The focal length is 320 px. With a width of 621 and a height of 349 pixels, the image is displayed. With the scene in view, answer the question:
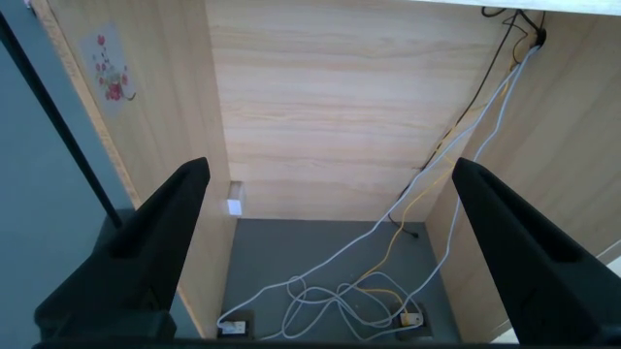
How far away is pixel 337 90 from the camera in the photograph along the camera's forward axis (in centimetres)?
82.2

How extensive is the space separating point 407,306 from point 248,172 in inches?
25.31

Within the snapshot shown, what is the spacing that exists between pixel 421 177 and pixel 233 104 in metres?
0.621

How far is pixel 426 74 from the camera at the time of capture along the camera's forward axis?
2.622 feet

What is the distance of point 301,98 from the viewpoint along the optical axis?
83.2cm

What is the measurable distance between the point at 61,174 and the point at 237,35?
1123 millimetres

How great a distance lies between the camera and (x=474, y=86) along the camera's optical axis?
0.827 metres

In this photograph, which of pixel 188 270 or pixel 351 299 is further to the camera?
pixel 351 299

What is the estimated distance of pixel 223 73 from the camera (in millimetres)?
769

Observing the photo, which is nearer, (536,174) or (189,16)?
(189,16)

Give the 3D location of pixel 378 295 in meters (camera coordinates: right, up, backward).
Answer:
(0.215, -0.336, -1.048)

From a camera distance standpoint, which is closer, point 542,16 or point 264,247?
point 542,16

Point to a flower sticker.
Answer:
[110,72]

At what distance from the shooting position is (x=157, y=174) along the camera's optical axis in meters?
0.459

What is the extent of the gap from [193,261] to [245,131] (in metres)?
0.384

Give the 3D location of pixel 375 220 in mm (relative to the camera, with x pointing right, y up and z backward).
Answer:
(238, -117, -1205)

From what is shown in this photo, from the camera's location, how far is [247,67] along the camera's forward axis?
76.3 centimetres

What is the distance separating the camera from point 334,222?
3.888 ft
